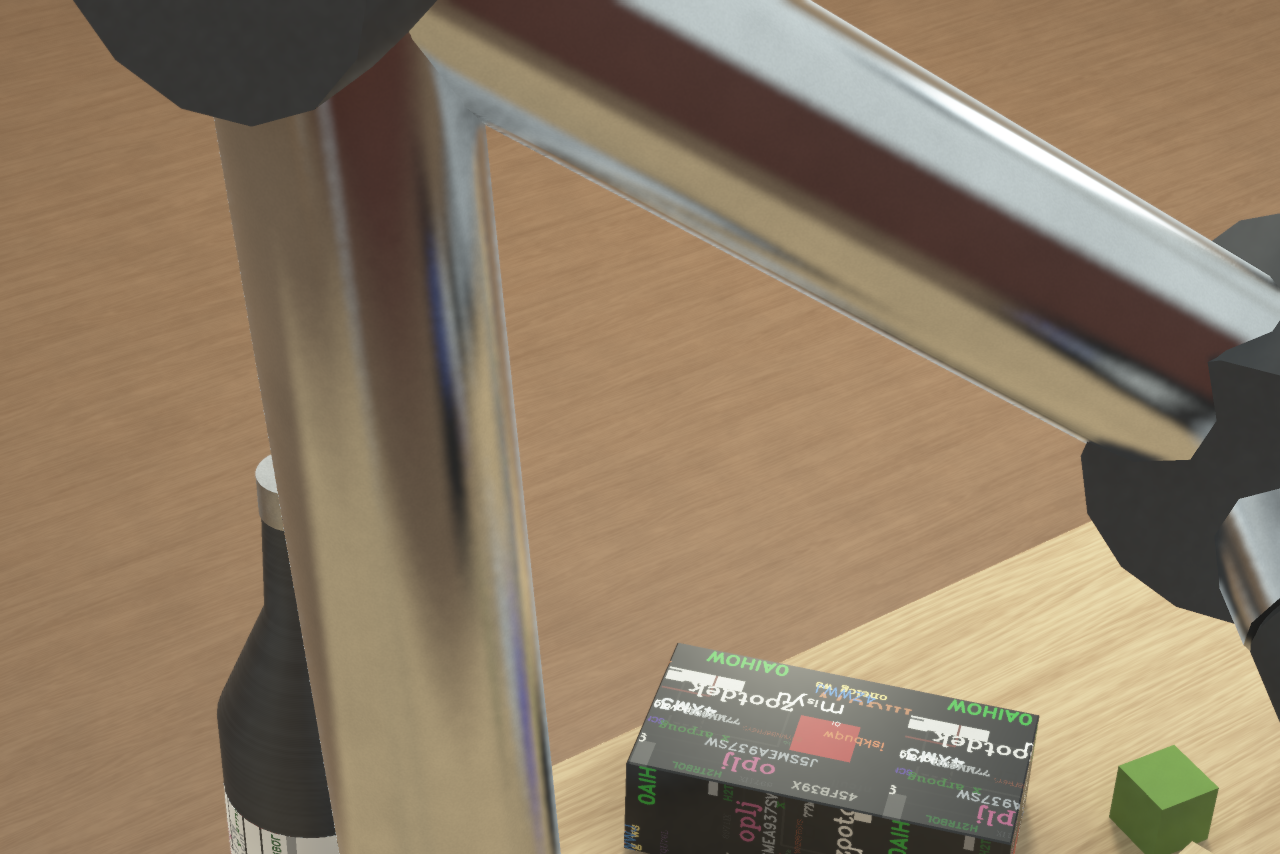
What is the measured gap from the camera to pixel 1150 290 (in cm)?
69.1

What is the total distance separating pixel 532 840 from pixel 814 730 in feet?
1.296

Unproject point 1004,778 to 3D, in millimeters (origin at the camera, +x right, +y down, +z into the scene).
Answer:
(170, 164, 1109)

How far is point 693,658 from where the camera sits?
46.27 inches

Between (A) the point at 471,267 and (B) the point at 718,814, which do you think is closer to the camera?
(A) the point at 471,267

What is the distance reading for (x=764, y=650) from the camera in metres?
2.217

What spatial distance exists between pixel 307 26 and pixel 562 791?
671 millimetres

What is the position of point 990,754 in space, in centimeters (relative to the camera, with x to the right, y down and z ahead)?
(16.6, 15.5, 112.3)

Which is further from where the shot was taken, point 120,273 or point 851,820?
point 120,273

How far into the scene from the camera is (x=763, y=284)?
9.055ft

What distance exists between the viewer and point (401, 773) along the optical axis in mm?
721

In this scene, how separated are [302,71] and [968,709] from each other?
661mm

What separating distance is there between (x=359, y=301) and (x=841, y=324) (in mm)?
2082

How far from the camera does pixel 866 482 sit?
8.010ft

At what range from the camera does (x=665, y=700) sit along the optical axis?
1.149 m

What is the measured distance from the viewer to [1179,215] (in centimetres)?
291.8

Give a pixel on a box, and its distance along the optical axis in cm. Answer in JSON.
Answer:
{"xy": [820, 765], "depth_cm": 111.4}

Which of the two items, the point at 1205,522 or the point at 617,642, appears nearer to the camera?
the point at 1205,522
